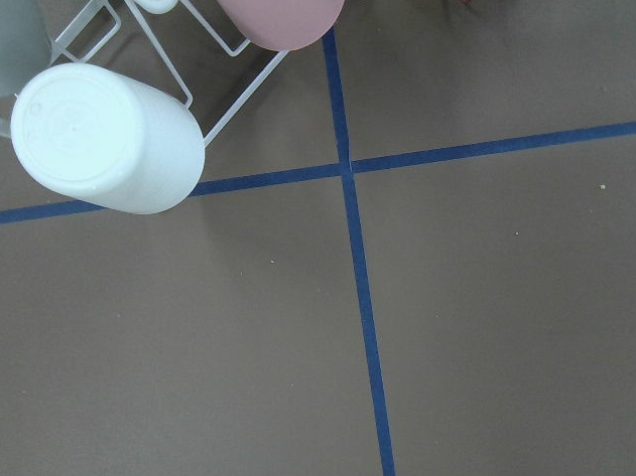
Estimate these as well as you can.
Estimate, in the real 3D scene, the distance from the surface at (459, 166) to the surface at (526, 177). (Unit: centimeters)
5.4
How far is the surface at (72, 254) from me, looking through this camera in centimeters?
36.3
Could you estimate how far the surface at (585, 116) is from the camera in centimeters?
36.4
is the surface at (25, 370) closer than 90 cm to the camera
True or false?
True.
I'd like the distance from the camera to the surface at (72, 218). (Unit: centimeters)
36.2
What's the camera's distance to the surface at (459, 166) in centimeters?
36.4
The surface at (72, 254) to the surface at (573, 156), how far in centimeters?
39.7
